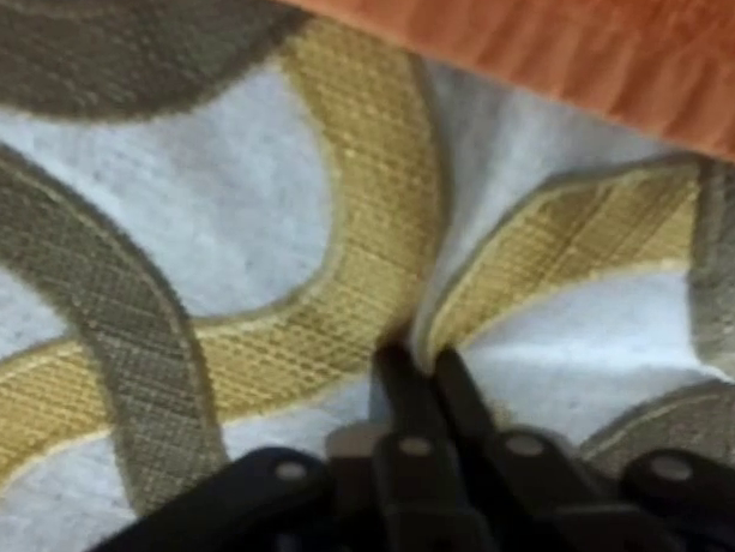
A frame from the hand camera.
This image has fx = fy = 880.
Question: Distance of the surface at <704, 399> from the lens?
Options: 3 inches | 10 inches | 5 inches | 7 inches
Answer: 7 inches

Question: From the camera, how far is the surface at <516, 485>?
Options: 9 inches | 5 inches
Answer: 5 inches

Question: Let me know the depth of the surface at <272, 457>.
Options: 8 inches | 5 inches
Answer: 5 inches

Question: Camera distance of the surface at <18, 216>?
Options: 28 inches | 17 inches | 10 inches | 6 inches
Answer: 6 inches

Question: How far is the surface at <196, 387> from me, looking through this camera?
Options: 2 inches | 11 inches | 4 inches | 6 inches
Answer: 6 inches

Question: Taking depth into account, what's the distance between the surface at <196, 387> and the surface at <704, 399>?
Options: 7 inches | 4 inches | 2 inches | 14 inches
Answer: 4 inches

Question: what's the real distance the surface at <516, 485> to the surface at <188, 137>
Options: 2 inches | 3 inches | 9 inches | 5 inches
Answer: 3 inches

